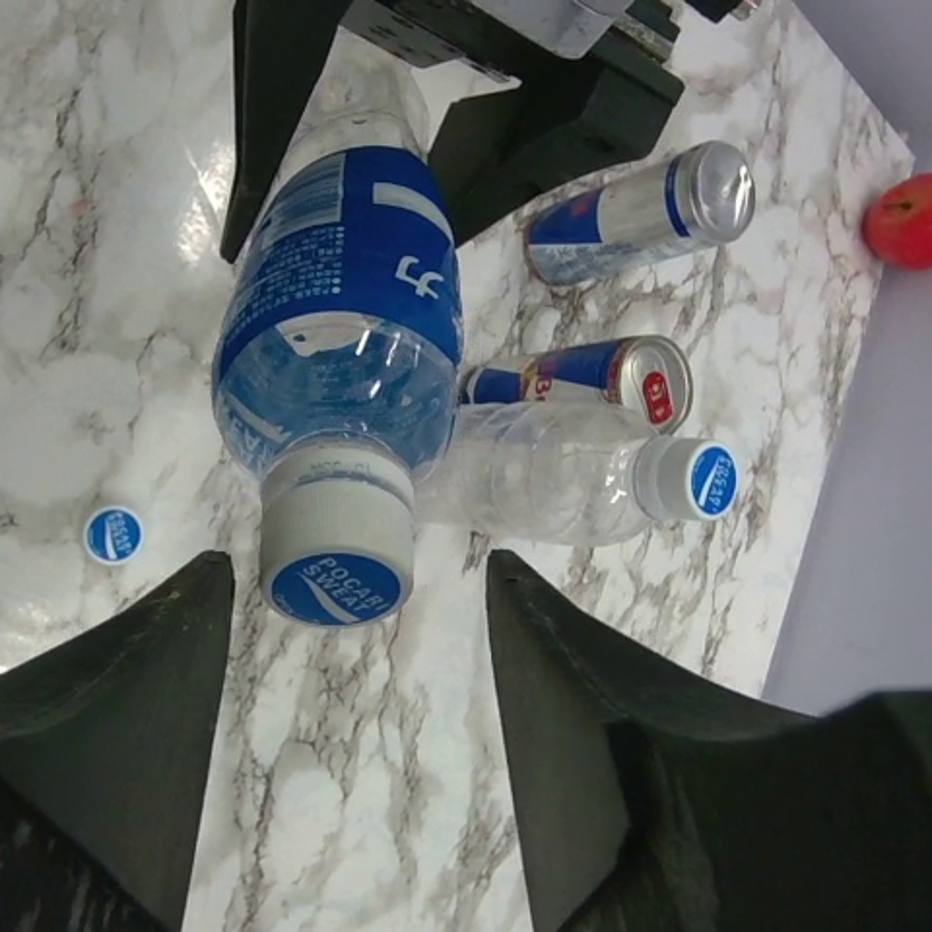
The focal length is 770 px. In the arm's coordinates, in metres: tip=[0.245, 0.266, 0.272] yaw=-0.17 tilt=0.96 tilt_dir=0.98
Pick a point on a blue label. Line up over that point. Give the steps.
Blue label: pixel (336, 591)
Where the gripper would land: (356, 570)
Offset right in the image ≈ -0.007 m
Offset up in the image ≈ -0.002 m
Image right, in the arm's axes = (cos(yaw), sin(yaw)) = (cos(-0.17), sin(-0.17)) = (0.986, -0.169)
Image up, in the arm's axes = (-sin(yaw), cos(yaw)) = (0.169, 0.986)
Move = offset right × image right + offset up × image up = -0.007 × (0.986, -0.169) + (-0.002) × (0.169, 0.986) = (-0.007, -0.001) m
Target = tip + move = (0.245, 0.266) + (-0.007, -0.001) = (0.238, 0.265) m
Length of the move = √((-0.007)² + (-0.001)²) = 0.007 m
Already lined up (within 0.02 m)? 0.007 < 0.02, so yes
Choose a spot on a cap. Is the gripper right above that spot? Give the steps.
Cap: pixel (336, 499)
Where the gripper would land: (356, 570)
Offset right in the image ≈ -0.009 m
Offset up in the image ≈ 0.015 m
Image right, in the arm's axes = (cos(yaw), sin(yaw)) = (cos(-0.17), sin(-0.17)) = (0.986, -0.169)
Image up, in the arm's axes = (-sin(yaw), cos(yaw)) = (0.169, 0.986)
Move = offset right × image right + offset up × image up = -0.009 × (0.986, -0.169) + 0.015 × (0.169, 0.986) = (-0.006, 0.016) m
Target = tip + move = (0.245, 0.266) + (-0.006, 0.016) = (0.239, 0.282) m
Length of the move = √((-0.006)² + 0.016²) = 0.017 m
Lined up (within 0.02 m)? 0.017 < 0.02, so yes
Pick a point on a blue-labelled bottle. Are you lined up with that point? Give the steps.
Blue-labelled bottle: pixel (336, 358)
Where the gripper would land: (356, 570)
Offset right in the image ≈ 0.000 m
Offset up in the image ≈ 0.043 m
Image right, in the arm's axes = (cos(yaw), sin(yaw)) = (cos(-0.17), sin(-0.17)) = (0.986, -0.169)
Image up, in the arm's axes = (-sin(yaw), cos(yaw)) = (0.169, 0.986)
Move = offset right × image right + offset up × image up = 0.000 × (0.986, -0.169) + 0.043 × (0.169, 0.986) = (0.007, 0.042) m
Target = tip + move = (0.245, 0.266) + (0.007, 0.042) = (0.252, 0.308) m
Length of the move = √(0.007² + 0.042²) = 0.043 m
Lined up (within 0.02 m)? 0.043 ≥ 0.02, so no
